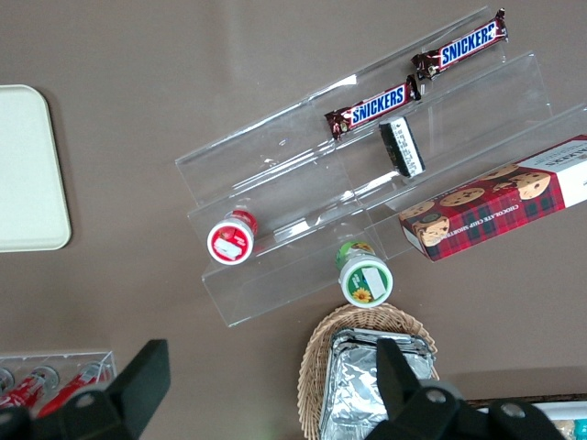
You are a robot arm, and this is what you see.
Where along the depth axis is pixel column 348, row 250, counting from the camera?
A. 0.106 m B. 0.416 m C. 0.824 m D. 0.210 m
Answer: B
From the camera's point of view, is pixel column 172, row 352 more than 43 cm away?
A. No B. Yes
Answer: B
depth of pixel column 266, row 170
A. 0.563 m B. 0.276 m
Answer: A
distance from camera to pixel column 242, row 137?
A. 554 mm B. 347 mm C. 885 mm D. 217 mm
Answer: A
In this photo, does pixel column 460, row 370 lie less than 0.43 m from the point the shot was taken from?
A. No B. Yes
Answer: A
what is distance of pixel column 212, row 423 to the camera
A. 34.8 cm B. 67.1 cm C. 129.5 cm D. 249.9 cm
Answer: B
